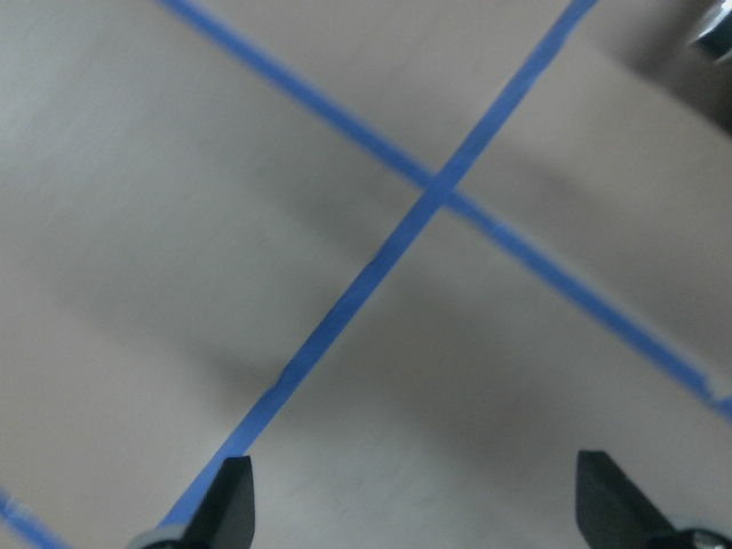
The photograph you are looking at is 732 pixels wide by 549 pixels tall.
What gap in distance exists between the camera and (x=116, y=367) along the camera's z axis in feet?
0.809

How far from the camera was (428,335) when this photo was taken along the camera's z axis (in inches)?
9.69

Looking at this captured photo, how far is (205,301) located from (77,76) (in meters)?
0.128

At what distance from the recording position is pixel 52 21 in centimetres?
26.1

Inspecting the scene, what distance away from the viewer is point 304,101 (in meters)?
0.256

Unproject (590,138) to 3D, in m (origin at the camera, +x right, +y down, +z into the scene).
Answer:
(0.105, -0.065, 0.252)

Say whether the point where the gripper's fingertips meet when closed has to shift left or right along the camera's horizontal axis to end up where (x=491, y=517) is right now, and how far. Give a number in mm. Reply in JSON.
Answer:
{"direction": "right", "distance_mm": 43}

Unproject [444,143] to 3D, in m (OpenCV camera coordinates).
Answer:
(0.036, -0.064, 0.254)

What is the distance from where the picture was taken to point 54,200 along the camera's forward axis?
0.253 m

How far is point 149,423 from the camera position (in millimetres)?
244

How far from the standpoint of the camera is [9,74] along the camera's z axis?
0.259 metres

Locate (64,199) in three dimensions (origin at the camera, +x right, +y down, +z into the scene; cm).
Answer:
(-14.6, -3.7, 25.3)

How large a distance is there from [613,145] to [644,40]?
0.055 meters

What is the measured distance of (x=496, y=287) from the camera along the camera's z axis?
248 millimetres

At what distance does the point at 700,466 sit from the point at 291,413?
188 millimetres

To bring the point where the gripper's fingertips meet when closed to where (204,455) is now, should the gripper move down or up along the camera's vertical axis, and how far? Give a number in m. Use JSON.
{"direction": "down", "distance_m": 0.025}

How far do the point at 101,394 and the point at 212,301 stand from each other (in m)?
0.066

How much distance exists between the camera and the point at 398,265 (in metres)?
0.249

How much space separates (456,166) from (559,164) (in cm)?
4.9

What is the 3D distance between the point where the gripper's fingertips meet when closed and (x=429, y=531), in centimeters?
9.8

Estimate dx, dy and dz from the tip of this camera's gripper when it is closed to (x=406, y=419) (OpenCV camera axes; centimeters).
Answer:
(0.5, 0.8, 8.3)

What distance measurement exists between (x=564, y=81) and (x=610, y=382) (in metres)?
0.144
